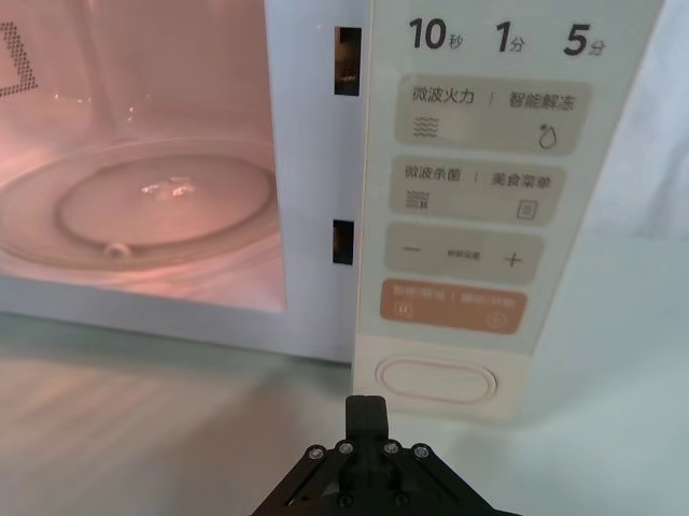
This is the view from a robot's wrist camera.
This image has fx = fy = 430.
Compare the depth of the control strip and the button. Which is farther?
button

The orange key length? (Unit: millimetres)
59

Find the real distance, not the image one, between the control strip at (473, 204) and the orange key at (451, 306). (Unit: millimetres)
48

